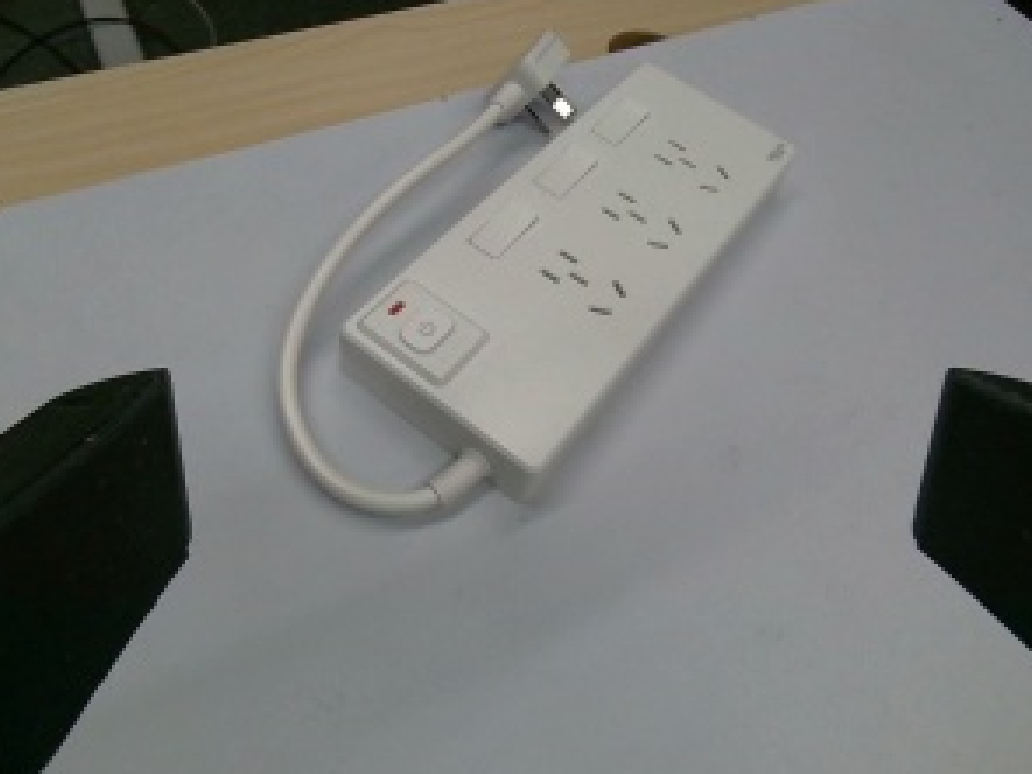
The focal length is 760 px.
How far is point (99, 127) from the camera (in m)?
0.355
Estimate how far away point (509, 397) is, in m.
0.254
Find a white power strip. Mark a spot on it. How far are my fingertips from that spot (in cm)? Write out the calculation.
Where the fingertips would meet: pixel (568, 402), depth ≈ 11.2 cm
White power strip: pixel (498, 344), depth ≈ 26.4 cm
Ahead = object depth - fingertip depth = 26.4 - 11.2 = 15.2 cm
Right of the fingertips ≈ -1.1 cm
Down from the fingertips ≈ -1.7 cm
Straight-line distance = sqrt(ahead^2 + right^2 + down^2) = sqrt(15.2^2 + (-1.1)^2 + (-1.7)^2) = 15.3 cm
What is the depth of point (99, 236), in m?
0.296
